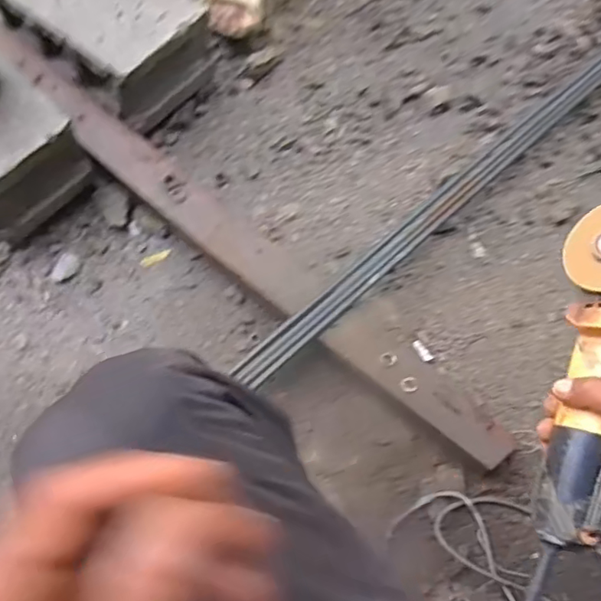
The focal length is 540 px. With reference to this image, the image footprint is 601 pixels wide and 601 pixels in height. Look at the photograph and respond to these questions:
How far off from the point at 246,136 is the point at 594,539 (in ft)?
2.649

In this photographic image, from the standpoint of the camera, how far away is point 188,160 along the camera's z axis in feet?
3.208

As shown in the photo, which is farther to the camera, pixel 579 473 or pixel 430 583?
pixel 430 583

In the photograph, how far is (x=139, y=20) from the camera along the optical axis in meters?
0.890

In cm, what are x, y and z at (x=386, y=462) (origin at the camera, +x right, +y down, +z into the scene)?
(12.1, 23.2, 74.9)

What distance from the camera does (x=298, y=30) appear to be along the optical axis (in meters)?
1.064

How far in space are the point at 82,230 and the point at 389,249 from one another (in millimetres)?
501

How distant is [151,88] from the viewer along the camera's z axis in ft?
2.986

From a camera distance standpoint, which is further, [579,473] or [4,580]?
[579,473]

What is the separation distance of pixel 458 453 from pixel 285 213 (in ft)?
1.540

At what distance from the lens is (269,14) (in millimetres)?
1067

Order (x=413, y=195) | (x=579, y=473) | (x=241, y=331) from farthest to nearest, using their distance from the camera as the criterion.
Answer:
(x=413, y=195) → (x=241, y=331) → (x=579, y=473)

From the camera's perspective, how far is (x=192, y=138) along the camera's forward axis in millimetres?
980

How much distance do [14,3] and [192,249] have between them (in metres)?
0.460

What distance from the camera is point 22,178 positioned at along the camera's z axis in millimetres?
815

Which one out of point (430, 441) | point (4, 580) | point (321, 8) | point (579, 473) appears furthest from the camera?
point (321, 8)

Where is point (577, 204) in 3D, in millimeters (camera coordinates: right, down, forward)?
(454, -150, 952)

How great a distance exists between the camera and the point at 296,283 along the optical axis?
78.8 cm

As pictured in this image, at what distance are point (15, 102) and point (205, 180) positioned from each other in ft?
0.994

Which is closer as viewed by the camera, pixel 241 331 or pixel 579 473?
pixel 579 473

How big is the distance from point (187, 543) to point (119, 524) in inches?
0.82

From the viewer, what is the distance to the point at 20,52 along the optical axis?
0.947m

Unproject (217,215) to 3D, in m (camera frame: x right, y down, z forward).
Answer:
(-0.134, -0.130, 0.871)
